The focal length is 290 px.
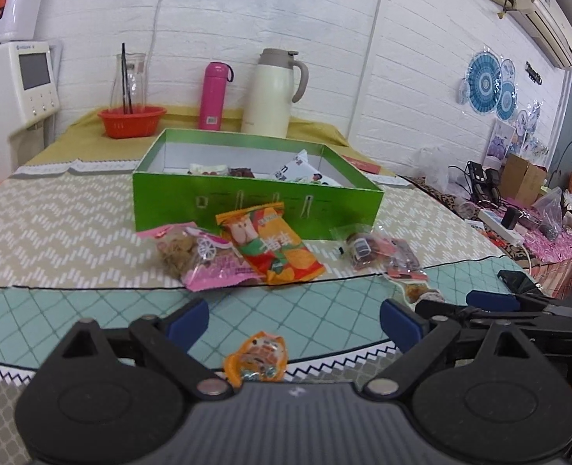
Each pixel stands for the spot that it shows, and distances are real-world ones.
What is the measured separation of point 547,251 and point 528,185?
0.64m

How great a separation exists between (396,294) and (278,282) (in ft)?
0.40

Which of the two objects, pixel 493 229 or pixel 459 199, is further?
pixel 459 199

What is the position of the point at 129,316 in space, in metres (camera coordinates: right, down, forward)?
(-0.120, 0.064, 0.193)

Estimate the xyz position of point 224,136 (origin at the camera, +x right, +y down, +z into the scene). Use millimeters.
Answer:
(-102, -156, 452)

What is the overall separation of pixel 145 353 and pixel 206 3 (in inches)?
34.46

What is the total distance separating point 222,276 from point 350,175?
26.0cm

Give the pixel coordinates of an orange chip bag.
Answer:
[271,245]

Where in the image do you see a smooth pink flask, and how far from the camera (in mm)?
[214, 95], 696 mm

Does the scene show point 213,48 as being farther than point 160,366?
Yes

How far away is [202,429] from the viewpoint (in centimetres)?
4.5

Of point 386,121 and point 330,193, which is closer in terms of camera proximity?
point 330,193

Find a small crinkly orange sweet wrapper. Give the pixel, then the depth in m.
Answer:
[257,360], 0.170 m

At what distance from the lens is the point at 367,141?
993 mm

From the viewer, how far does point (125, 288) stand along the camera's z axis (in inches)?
8.56

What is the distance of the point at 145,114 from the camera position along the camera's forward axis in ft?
1.89

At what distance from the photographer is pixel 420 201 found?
559mm

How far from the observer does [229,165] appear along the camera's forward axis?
1.568ft

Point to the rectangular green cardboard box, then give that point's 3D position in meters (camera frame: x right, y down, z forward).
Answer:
(251, 202), at (-0.035, -0.031, 0.297)

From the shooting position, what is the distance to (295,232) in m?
0.33

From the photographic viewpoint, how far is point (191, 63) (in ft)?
2.26

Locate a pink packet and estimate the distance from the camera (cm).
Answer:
(208, 259), 21.5 cm
